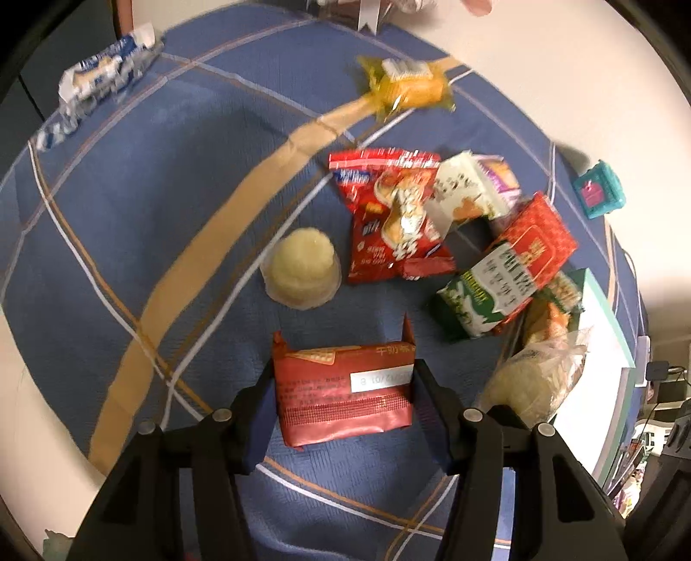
Input: 220 millimetres: is the blue checked cloth at (129, 215) farther than that from the camera? Write 1 for yes and 0 for no.
Output: 0
Input: What depth would a depth sensor at the camera report for the point at (492, 249)? Reply in plain English.
Output: Its depth is about 159 millimetres.
Input: What's the straight distance from the green-white packet at (488, 284) over to the yellow packet at (406, 86)? Reply in plain English.
Output: Around 187 millimetres, point to point.
Input: Report the depth value at the red biscuit packet at (337, 406). Reply in plain English.
Output: Estimated at 102 millimetres.
Input: What depth would a depth sensor at the camera report for the point at (193, 104)? Reply in plain English.
Output: I'd estimate 162 millimetres.
Input: Depth of the yellow packet at (406, 86) minus depth of the pale jelly cup at (302, 271)? Reply in plain English.
Output: By about 53 millimetres.
Input: What's the distance from my viewpoint to the red crisp bag at (388, 215)? Reply in plain English.
Output: About 146 millimetres from the camera.
